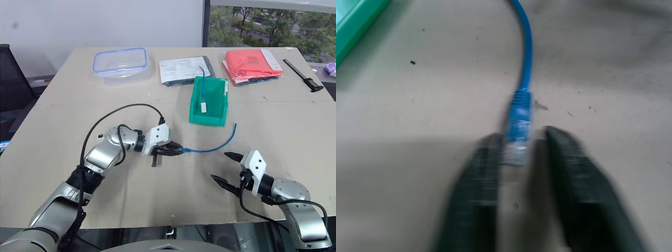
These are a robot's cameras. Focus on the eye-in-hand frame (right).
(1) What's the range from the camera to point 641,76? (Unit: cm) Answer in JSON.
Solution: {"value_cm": 12}
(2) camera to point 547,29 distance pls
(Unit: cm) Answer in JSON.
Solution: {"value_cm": 13}
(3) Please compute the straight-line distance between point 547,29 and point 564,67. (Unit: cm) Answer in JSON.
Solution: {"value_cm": 3}
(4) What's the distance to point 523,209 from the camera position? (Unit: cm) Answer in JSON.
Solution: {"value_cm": 9}
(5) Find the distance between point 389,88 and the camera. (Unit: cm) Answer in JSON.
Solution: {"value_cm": 12}
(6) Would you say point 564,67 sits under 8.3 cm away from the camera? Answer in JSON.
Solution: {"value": false}
